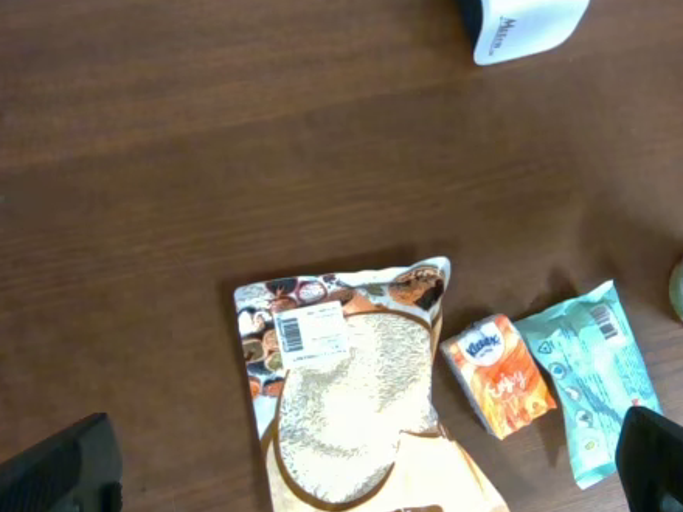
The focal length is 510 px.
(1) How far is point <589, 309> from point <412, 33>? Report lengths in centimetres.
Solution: 26.3
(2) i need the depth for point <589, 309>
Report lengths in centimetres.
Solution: 35.5
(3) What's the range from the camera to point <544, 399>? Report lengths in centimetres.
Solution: 34.1
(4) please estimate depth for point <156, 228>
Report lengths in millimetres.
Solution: 380
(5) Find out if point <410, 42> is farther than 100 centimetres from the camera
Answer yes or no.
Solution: No
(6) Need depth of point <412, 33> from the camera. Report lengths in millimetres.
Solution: 417
